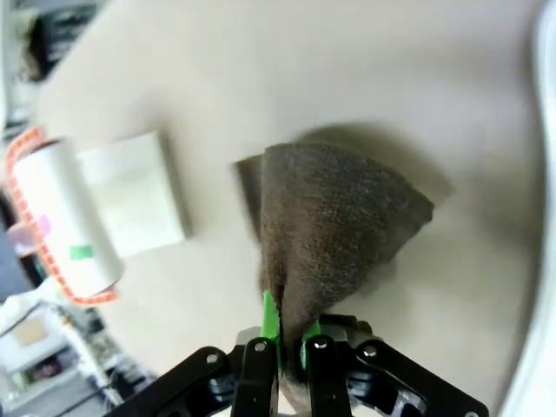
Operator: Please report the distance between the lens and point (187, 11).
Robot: around 20.5 cm
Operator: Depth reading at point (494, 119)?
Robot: around 12.4 cm
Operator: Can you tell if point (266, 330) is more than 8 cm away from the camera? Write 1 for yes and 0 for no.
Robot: 1
